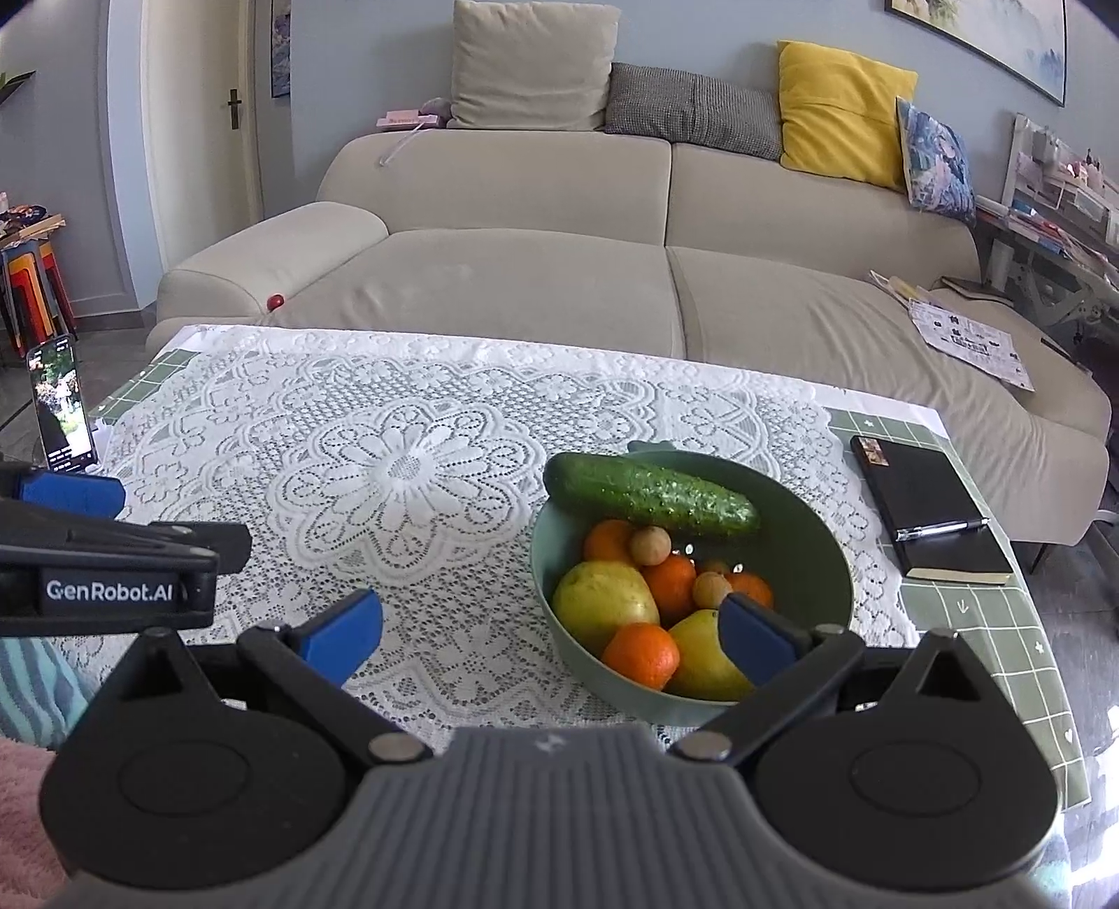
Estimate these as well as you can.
which direction in depth does the notebook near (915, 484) travel to get to the yellow fruit near (600, 598): farther from the camera or closer to it?
Answer: closer
Seen from the wrist camera, is moving the cucumber toward the notebook a move to the right or to the left?
Answer: right
To end up at the green bowl near (794, 550), should the cucumber be nudged left or right?
Answer: right
Going by the image alone, is the yellow fruit near (600, 598) on the right or the left of the green bowl near (794, 550)?
Answer: left
Is the width of the cucumber small enough for fingers that open to 3 inches? Write 1 for yes and 0 for no.
Answer: 1
is the notebook farther from the camera than the cucumber or closer? one word please
Answer: farther
